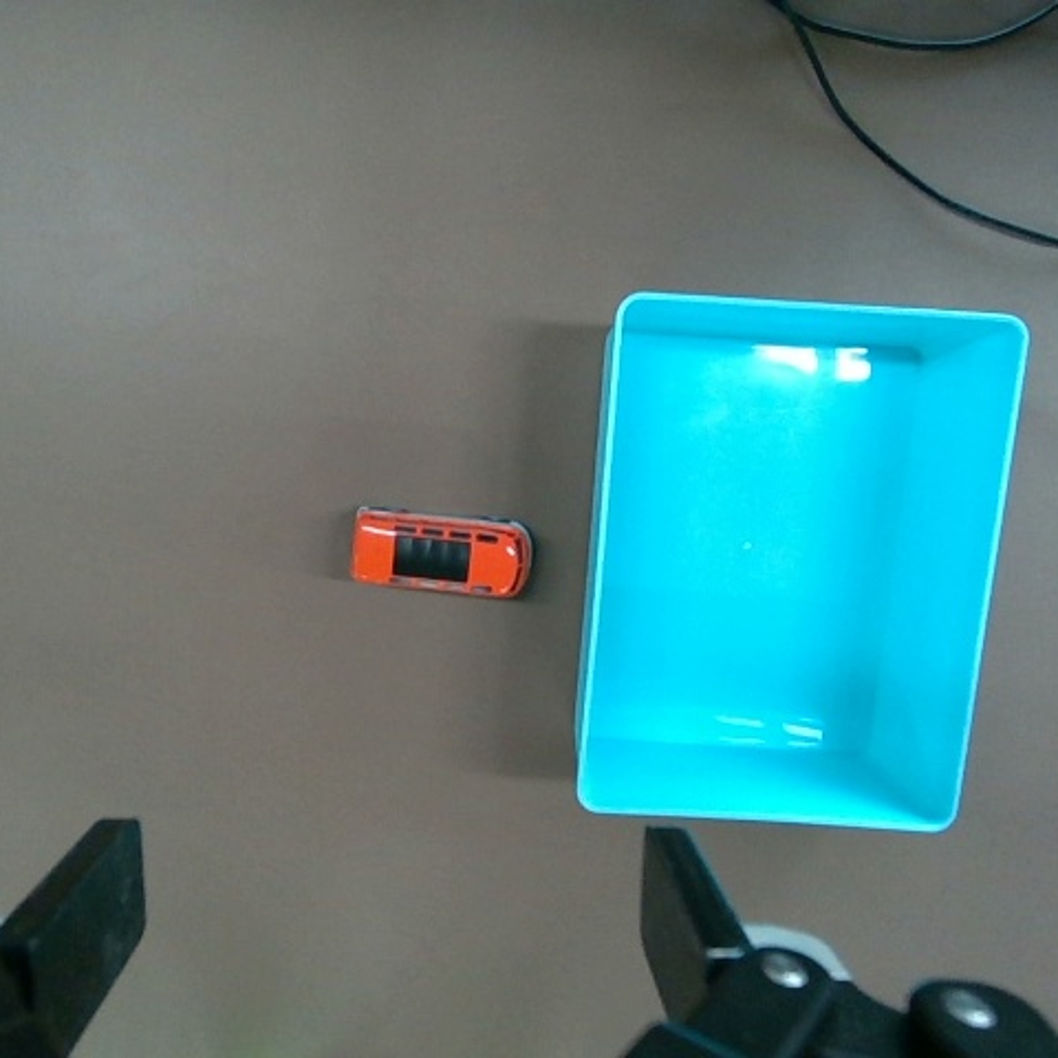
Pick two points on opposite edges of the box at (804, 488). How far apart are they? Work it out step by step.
True size ≈ 31.9 cm
Opposite edges: (777, 821), (820, 305)
Apparent size = √((820 - 777)² + (821 - 305)²) = 518 px
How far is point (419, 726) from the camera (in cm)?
63.9
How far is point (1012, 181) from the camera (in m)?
0.575
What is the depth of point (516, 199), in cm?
58.4
